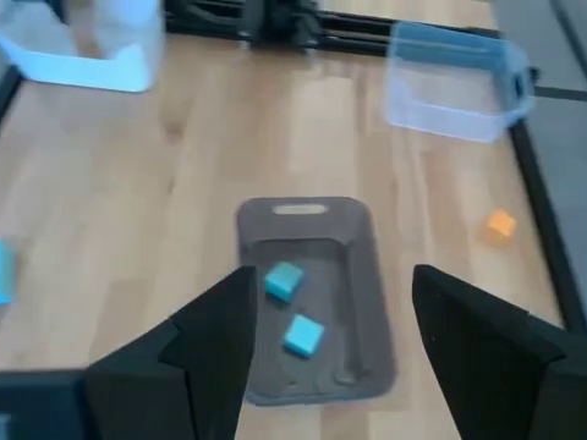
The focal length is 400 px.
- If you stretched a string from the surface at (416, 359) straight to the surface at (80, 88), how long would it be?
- 0.58 m
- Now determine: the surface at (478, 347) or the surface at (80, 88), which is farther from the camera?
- the surface at (80, 88)
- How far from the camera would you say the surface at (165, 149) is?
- 0.54 m
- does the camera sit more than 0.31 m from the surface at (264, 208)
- yes
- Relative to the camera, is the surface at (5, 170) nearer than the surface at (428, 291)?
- no
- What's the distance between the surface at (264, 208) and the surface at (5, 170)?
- 0.34 m
